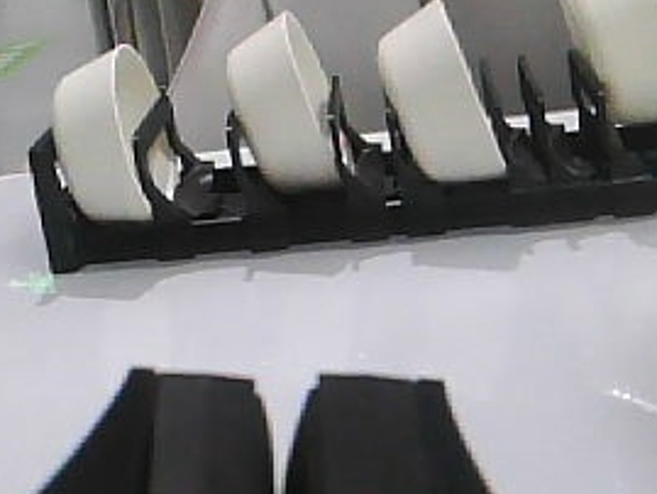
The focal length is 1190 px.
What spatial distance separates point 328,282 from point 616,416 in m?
0.207

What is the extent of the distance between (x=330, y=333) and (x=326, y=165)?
0.458 feet

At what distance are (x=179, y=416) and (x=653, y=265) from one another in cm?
55.4

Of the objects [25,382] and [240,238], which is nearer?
[25,382]

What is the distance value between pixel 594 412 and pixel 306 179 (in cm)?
26.8

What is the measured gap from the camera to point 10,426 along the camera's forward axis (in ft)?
1.817

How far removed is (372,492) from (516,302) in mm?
522

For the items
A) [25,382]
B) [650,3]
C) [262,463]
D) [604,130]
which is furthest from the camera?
[604,130]

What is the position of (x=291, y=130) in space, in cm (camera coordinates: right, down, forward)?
(-2.2, -6.8, 70.2)

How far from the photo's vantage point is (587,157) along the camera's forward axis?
0.742 metres

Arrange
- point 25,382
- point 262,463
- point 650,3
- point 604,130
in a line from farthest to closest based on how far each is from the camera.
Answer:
point 604,130 > point 650,3 > point 25,382 > point 262,463

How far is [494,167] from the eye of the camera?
698 mm

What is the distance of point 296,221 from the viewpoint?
710mm

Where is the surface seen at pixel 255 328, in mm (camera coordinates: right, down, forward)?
(-38, 42, 620)

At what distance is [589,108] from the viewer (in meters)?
0.755

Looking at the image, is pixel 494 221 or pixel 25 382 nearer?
pixel 25 382

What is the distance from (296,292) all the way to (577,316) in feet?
0.508

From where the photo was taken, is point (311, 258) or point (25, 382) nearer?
point (25, 382)

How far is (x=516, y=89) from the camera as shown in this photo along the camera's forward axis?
40.36 inches

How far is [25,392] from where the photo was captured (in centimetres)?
58.6

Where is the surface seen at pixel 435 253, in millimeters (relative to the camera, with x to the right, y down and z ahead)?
(61, 3, 686)

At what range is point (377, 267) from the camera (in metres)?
0.675

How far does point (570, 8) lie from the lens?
706mm
